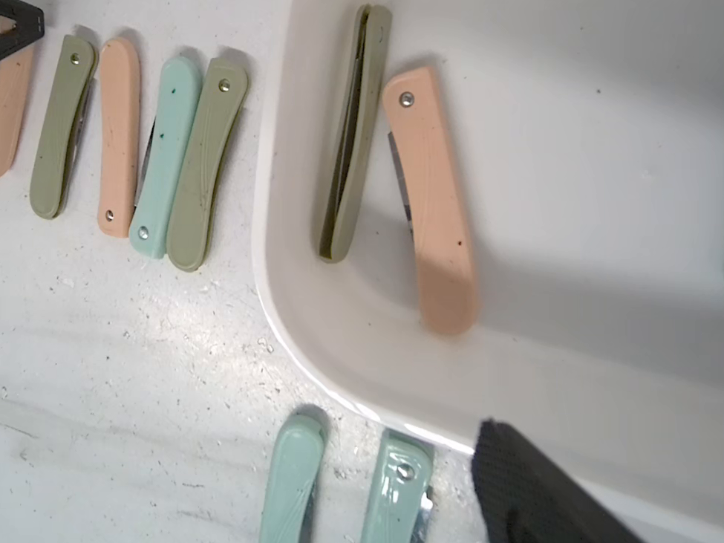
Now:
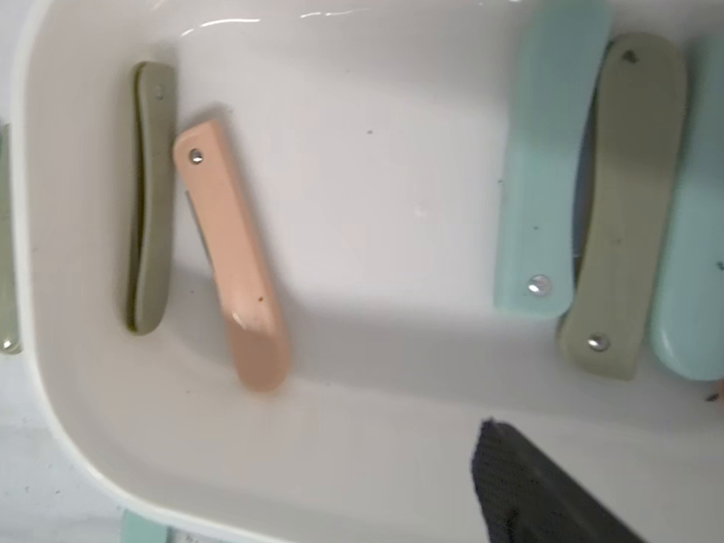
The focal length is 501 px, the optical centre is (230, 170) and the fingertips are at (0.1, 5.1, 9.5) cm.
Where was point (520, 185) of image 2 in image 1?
out of view
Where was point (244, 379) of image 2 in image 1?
[427, 321]
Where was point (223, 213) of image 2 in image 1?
[429, 156]
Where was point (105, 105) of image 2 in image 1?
[331, 42]
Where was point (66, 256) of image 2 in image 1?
[288, 171]
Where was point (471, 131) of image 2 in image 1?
[717, 100]
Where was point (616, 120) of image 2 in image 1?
out of view
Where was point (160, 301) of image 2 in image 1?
[349, 236]
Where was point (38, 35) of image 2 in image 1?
out of view
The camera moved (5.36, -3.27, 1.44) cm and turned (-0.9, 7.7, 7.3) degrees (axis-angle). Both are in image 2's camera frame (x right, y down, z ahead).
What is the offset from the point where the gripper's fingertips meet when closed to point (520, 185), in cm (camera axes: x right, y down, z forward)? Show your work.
In image 1: out of view, so can't triangulate
Depth by eye ≈ 17.0 cm
Right of the camera = (x - centre x) × depth / focal length = (520 - 230) × 17.0 / 501 = 9.8 cm
Down from the camera = (y - centre y) × depth / focal length = (185 - 170) × 17.0 / 501 = 0.5 cm
From the fingertips = (right, down, depth) - fingertips = (9.8, 0.5, 17.0) - (0.1, 5.1, 9.5) = (9.7, -4.6, 7.5) cm
Is that point where the fingertips would close? no
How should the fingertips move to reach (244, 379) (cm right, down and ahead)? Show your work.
In image 1: (427, 321)
Lens distortion: small
Corrected for the turn = (427, 321) rotated by (0.9, -7.7, -7.3) degrees = (368, 285)
Shift in x = 368 - 244 = 124 px
Pixels from centre = 368 - 230 = 138 px
Depth = (focal length × move right - pixels from centre × move ahead) / shift = (501 × 5.36 - 138 × 1.44) / 124 = (2685.36 - 198.72) / 124 = 2486.64 / 124 = 20.1 cm
Right of the camera ≈ 0.6 cm
Down from the camera ≈ 7.8 cm
From the fingertips = (right, down, depth) - fingertips = (0.6, 7.8, 20.1) - (0.1, 5.1, 9.5) = (0.5, 2.7, 10.6) cm
Is that point where the fingertips would close? no
